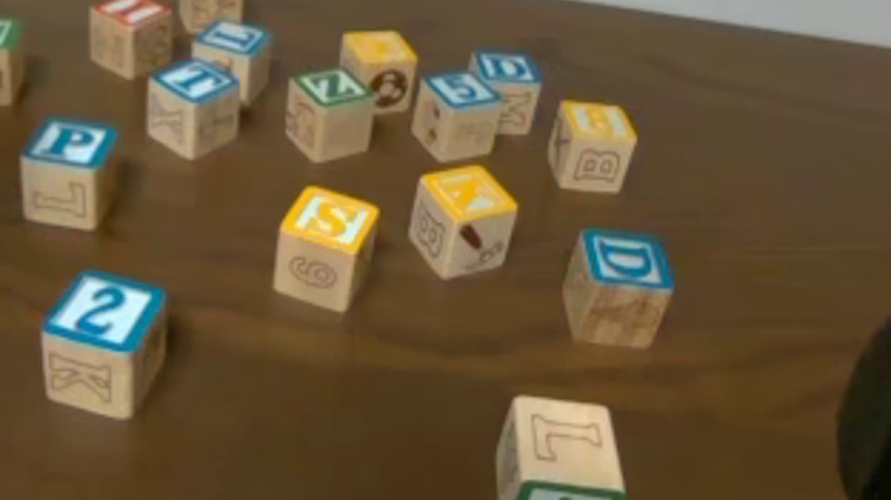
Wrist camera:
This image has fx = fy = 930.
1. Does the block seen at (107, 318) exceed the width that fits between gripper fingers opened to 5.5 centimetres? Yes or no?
no
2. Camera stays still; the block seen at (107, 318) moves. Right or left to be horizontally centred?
right
